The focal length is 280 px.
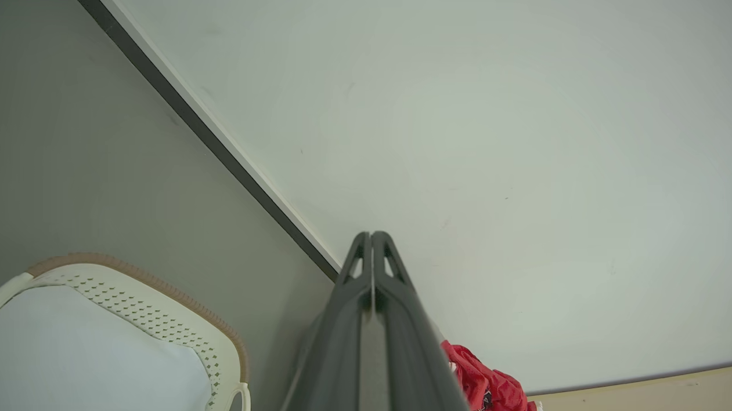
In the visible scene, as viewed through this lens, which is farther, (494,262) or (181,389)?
(494,262)

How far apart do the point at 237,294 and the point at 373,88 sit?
0.534 m

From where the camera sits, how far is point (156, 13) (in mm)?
520

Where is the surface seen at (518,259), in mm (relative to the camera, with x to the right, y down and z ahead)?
(468, 167, 855)

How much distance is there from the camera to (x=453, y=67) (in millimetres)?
546

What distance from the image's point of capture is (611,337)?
1.081 m

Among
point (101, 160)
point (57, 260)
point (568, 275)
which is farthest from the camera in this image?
point (568, 275)

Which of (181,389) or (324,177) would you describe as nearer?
(181,389)

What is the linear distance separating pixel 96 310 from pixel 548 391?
6.196 feet

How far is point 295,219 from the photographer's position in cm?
80.8

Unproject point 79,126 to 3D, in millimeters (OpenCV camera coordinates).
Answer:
(-474, -133, 452)

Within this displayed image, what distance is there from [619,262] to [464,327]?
0.575 m

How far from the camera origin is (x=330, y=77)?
574mm

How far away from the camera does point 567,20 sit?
48.6 centimetres

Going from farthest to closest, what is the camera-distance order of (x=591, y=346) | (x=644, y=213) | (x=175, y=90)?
1. (x=591, y=346)
2. (x=644, y=213)
3. (x=175, y=90)

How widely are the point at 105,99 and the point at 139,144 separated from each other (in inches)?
3.60

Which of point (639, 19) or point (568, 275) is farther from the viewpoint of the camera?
point (568, 275)

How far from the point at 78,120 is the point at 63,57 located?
0.383 ft

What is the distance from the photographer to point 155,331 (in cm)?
40.5

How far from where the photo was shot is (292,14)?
0.510m

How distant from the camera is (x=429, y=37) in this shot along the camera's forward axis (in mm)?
519

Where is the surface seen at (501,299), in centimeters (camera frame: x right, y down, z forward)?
(48.5, 33.8, 98.8)

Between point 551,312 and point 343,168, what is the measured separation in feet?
3.059
